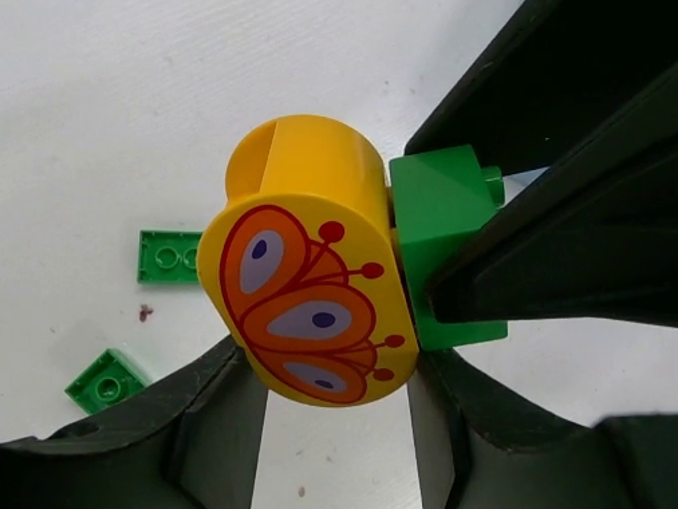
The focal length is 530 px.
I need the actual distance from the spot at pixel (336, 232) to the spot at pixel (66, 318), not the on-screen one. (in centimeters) Around 26.8 centimeters.
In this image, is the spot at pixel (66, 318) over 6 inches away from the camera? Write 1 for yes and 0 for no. 1
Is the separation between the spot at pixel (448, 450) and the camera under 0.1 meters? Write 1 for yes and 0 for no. 1
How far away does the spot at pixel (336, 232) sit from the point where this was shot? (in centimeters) Close to 9.8 centimeters.
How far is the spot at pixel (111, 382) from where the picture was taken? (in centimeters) Its depth is about 29.0 centimeters.
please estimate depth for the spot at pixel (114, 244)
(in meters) Roughly 0.321 meters from the viewpoint.
